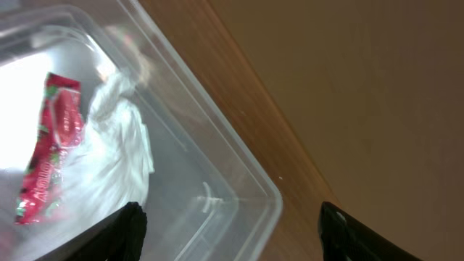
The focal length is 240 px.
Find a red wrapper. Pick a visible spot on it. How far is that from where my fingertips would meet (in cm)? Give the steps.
Where the fingertips would meet: at (229, 214), depth ~ 9.5 cm
Red wrapper: at (60, 127), depth ~ 21.5 cm
Ahead = object depth - fingertip depth = 21.5 - 9.5 = 12.0 cm
Right of the fingertips ~ -15.7 cm
Down from the fingertips ~ -3.7 cm
Total distance = sqrt(ahead**2 + right**2 + down**2) = sqrt(12.0**2 + (-15.7)**2 + (-3.7)**2) = 20.1 cm
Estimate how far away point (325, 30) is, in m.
0.292
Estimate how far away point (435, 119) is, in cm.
27.8
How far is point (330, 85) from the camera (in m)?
0.334
